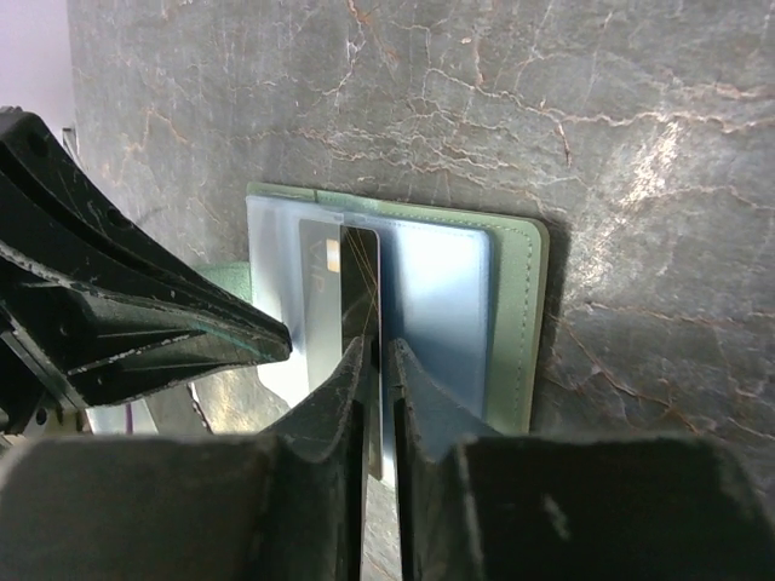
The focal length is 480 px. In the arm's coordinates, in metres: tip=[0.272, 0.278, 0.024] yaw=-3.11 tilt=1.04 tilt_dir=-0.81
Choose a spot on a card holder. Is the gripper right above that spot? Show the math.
Card holder: pixel (520, 301)
Where the gripper would land: (388, 345)
Gap right in the image ≈ 0.044 m
Gap up in the image ≈ 0.021 m
Image right, in the arm's axes = (cos(yaw), sin(yaw)) = (cos(-3.11), sin(-3.11)) = (-1.000, -0.032)
Image up, in the arm's axes = (-sin(yaw), cos(yaw)) = (0.032, -1.000)
Move = gap right · image right + gap up · image up = 0.044 · (-1.000, -0.032) + 0.021 · (0.032, -1.000) = (-0.043, -0.022) m
New position = tip + move = (0.272, 0.278) + (-0.043, -0.022) = (0.229, 0.256) m
Length of the move = √((-0.043)² + (-0.022)²) = 0.048 m
Lined up (within 0.02 m)? 0.048 ≥ 0.02, so no
